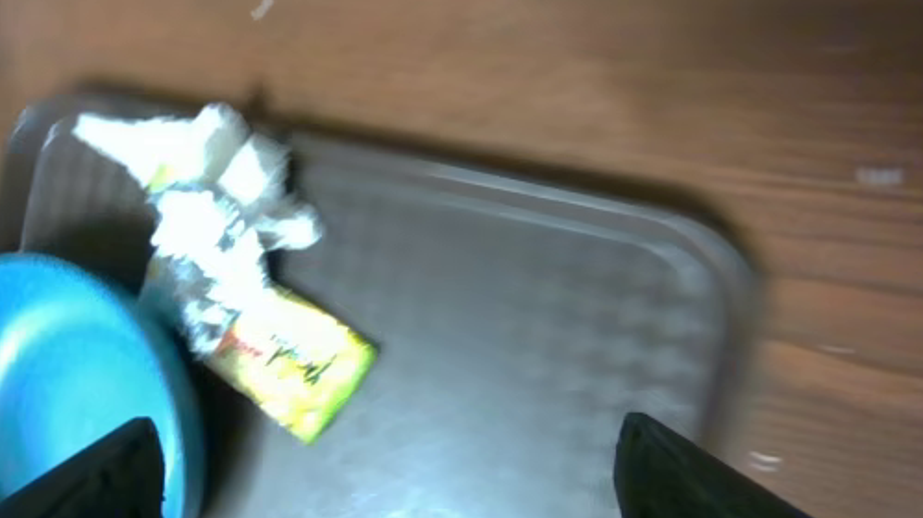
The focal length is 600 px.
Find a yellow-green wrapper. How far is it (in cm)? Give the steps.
Location: (293, 357)
Opposite edges: (239, 319), (347, 400)
Size in pixels = √((347 - 239)² + (400 - 319)²) = 135 px
True size ≈ 6.8 cm
Distance = focal length · true size / size in pixels = 600 · 6.8 / 135 = 30.2 cm
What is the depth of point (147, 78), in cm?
34.9
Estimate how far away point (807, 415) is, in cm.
23.9
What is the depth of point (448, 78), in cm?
29.1
